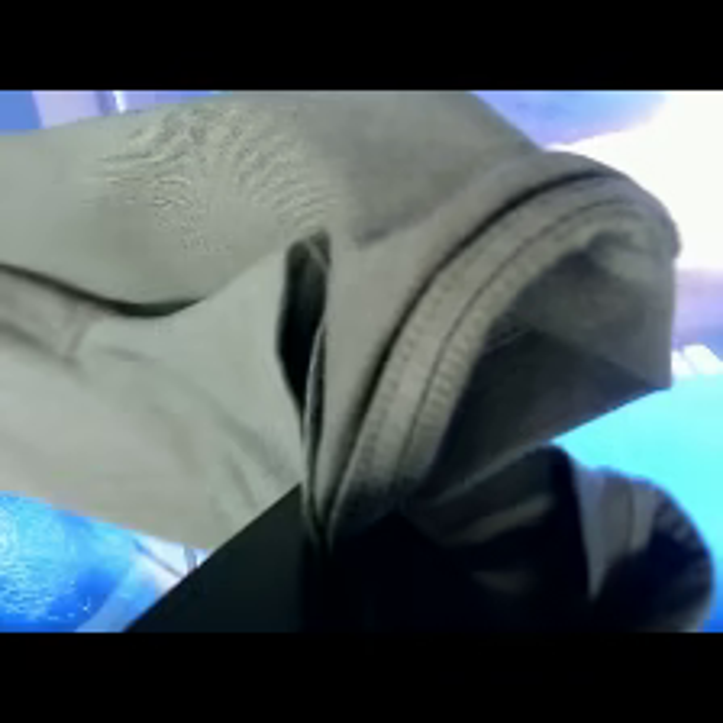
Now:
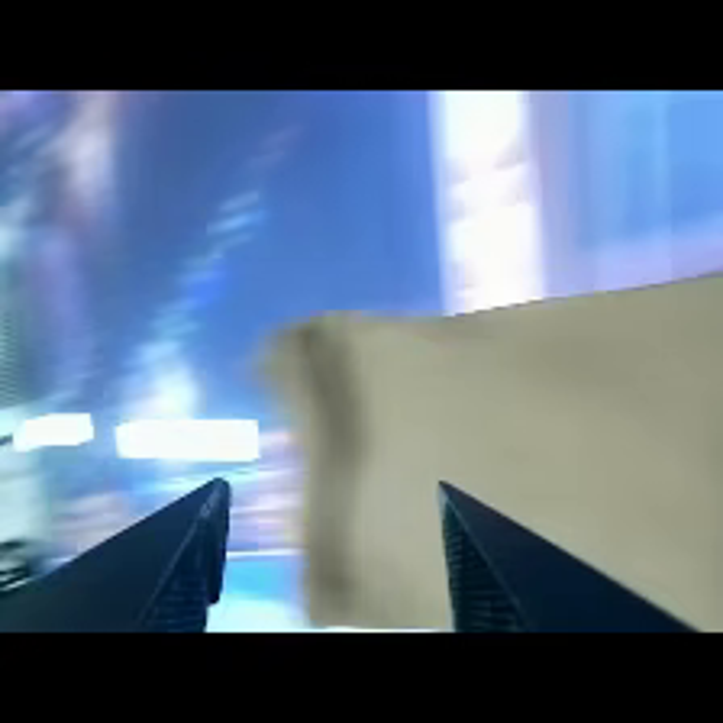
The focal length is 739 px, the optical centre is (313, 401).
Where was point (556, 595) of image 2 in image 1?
on the gripper
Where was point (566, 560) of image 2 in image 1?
on the gripper
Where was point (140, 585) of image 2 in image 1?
on the gripper
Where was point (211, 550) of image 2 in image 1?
on the gripper
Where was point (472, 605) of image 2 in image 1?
on the gripper
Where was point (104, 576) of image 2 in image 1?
on the gripper
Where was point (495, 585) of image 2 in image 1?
on the gripper
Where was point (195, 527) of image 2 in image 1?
on the gripper
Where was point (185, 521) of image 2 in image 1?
on the gripper
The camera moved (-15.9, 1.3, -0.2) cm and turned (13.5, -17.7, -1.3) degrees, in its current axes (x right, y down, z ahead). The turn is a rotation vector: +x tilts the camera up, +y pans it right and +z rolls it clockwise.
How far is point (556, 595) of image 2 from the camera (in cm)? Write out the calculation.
In image 1: it moves with the camera, so can't triangulate
Depth by eye ≈ 12.7 cm
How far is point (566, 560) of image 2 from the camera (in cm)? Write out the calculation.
In image 1: it moves with the camera, so can't triangulate
Depth by eye ≈ 14.1 cm
